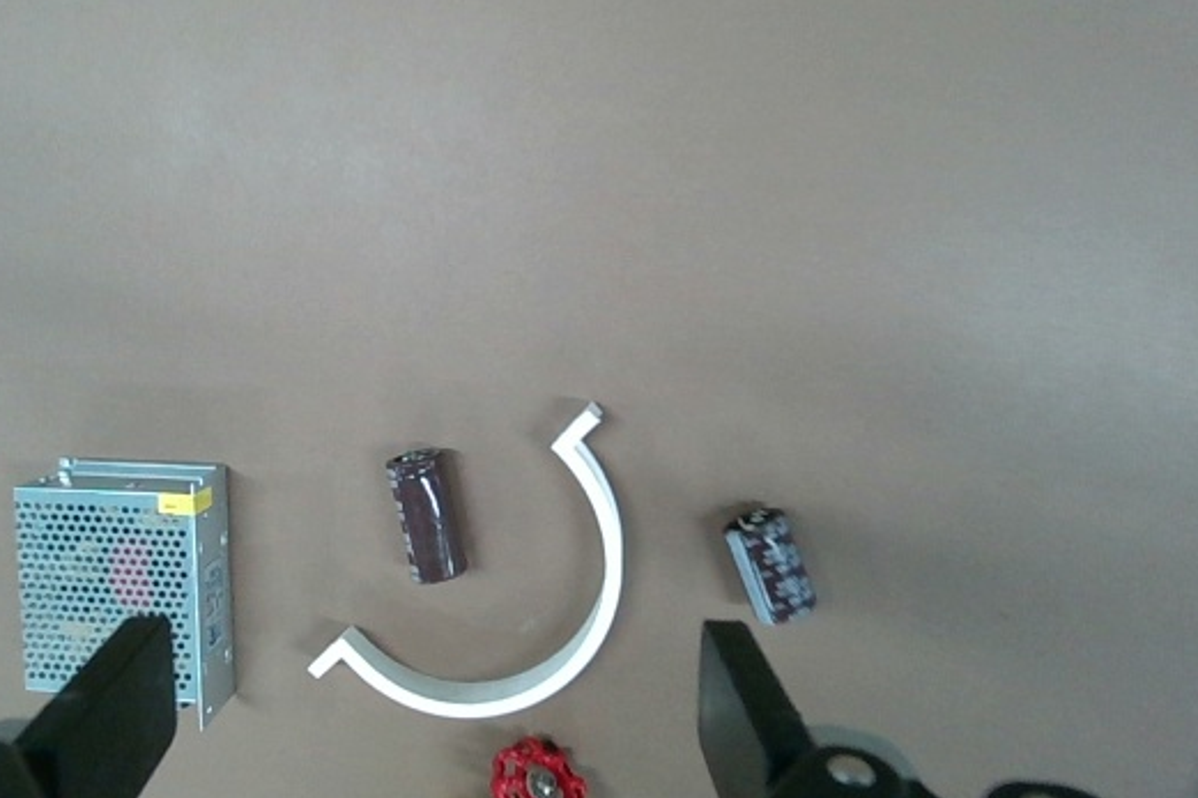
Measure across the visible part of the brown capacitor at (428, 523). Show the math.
Physical size ≈ 6.4 cm
Opposite edges: (412, 452), (442, 580)
Size in the image = √((442 − 412)² + (580 − 452)²) = 131 px
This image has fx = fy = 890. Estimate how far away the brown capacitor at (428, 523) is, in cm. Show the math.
Depth = focal length × physical size / size in the image = 890 × 6.4 / 131 = 43.5 cm
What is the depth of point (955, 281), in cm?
41.3
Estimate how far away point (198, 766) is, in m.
0.493
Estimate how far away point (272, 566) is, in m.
0.475
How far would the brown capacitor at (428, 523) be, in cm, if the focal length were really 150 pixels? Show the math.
Depth = focal length × physical size / size in the image = 150 × 6.4 / 131 = 7.3 cm
